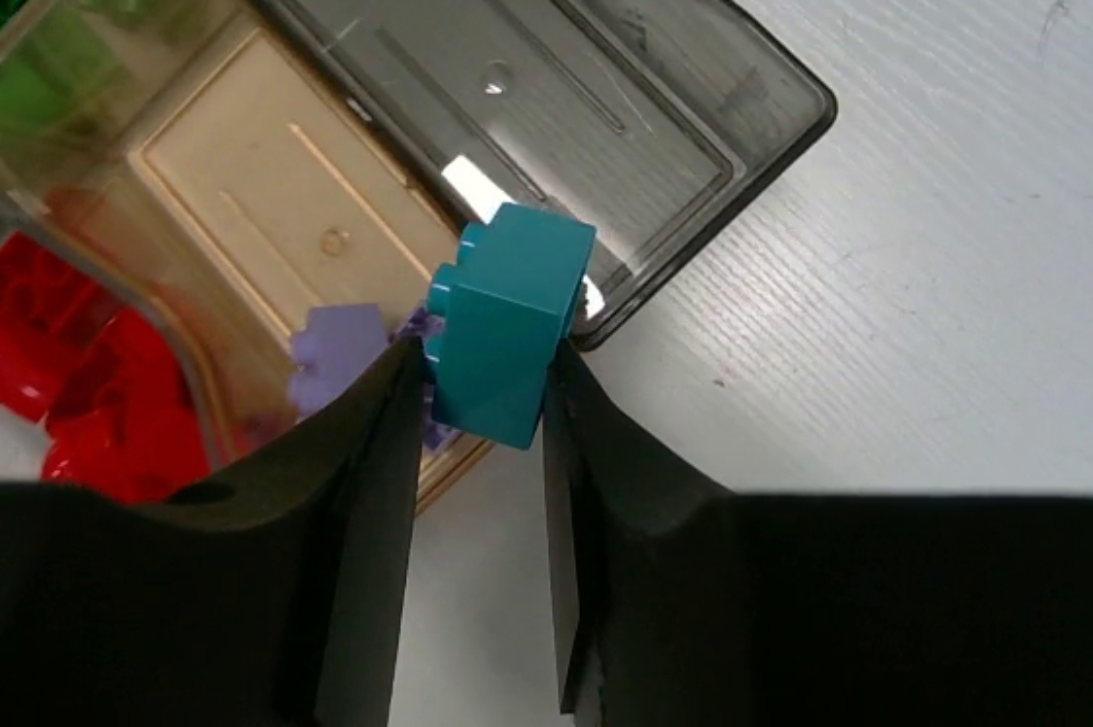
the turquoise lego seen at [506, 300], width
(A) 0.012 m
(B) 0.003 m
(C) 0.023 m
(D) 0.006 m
(C)
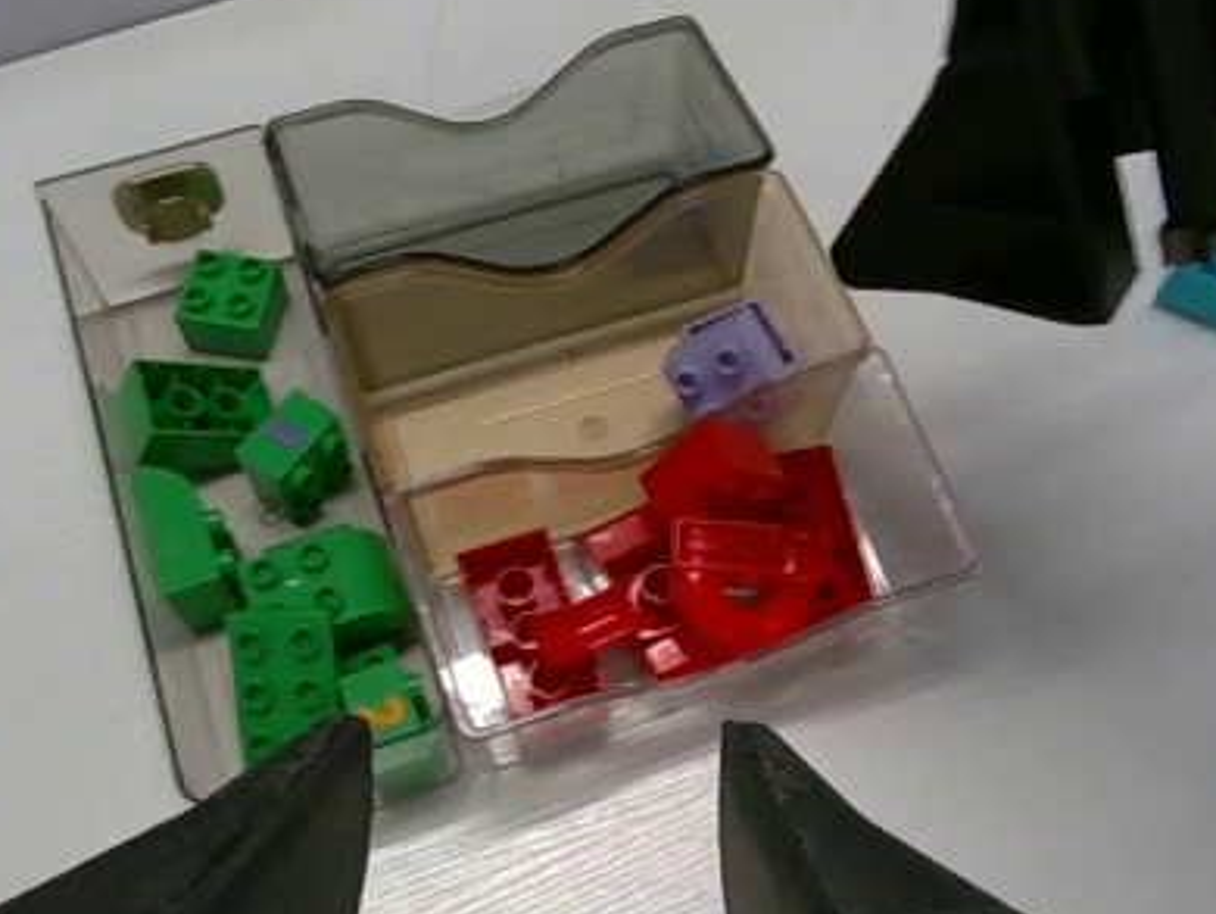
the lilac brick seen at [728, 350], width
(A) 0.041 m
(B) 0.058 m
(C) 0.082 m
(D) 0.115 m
(A)
